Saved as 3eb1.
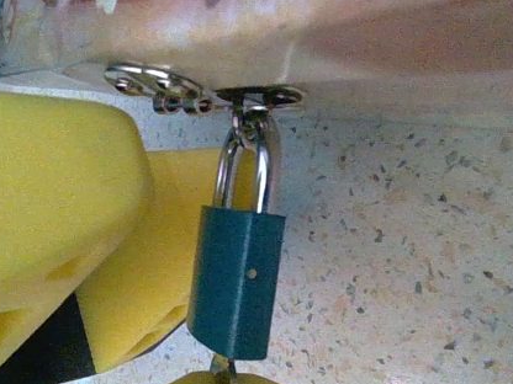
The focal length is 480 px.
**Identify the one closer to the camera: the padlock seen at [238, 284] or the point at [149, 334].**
padlock seen at [238, 284]

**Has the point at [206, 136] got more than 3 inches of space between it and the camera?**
yes

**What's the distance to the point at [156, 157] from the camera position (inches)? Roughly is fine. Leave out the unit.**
4

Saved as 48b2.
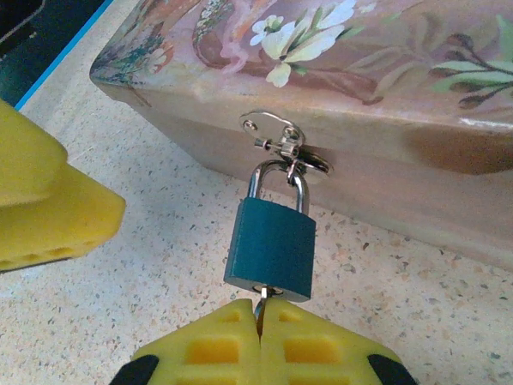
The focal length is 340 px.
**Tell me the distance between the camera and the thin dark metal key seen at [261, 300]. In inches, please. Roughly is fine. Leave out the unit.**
4

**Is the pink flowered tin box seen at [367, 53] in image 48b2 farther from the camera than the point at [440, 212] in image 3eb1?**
no

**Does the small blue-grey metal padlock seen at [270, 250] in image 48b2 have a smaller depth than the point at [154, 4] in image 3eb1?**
no

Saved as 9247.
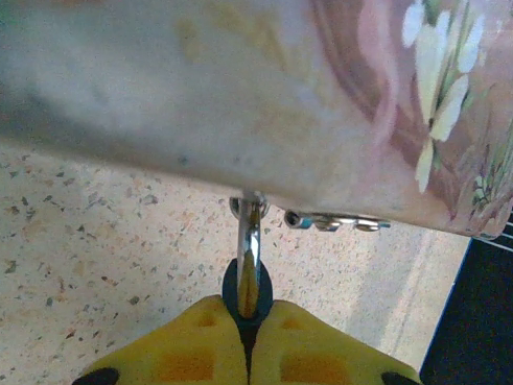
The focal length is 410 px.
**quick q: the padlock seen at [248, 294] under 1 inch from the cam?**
no

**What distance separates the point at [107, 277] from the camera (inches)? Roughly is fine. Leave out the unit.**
5

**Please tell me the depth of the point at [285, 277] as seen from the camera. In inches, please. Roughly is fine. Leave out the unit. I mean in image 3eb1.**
6

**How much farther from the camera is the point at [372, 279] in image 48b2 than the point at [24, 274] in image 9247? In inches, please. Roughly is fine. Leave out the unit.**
1

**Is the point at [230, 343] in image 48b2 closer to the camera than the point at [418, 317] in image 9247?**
yes

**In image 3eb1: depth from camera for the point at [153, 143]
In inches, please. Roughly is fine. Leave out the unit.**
9

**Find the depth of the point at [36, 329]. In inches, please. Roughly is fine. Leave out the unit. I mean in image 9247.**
5

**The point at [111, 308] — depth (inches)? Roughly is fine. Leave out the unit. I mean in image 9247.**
5

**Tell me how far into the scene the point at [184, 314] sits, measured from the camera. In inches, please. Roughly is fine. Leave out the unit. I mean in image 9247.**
3

